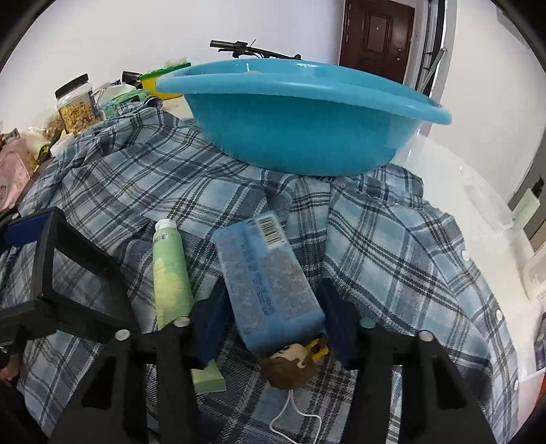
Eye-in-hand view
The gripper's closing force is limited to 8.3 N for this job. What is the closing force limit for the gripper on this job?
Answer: 8.3 N
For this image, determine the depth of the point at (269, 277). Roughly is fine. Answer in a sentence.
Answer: The point at (269, 277) lies at roughly 10 centimeters from the camera.
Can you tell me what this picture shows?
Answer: A gripper reaches over a dark plaid cloth holding a blue-grey packet and a green stick-like item, with a large teal tub behind them.
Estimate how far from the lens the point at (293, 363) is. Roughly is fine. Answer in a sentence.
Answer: The camera sees the point at (293, 363) at a depth of 8 centimeters.
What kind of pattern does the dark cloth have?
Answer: The dark cloth has a plaid pattern of crossing light lines.
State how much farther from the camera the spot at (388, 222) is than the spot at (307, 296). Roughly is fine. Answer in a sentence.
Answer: The distance from the camera to the spot at (388, 222) exceeds that to the spot at (307, 296) by 6 centimeters.
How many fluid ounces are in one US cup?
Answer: There are 8 US fluid ounces in one US cup.
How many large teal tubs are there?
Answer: Just one
